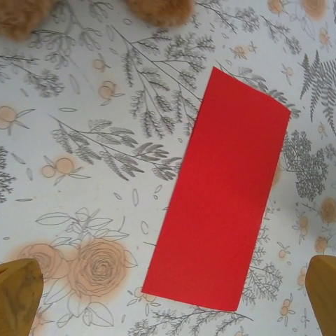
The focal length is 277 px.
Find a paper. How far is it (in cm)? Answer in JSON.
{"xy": [223, 190], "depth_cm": 24.5}
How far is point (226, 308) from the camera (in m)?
0.25
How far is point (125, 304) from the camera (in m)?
0.21
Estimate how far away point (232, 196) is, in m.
0.25
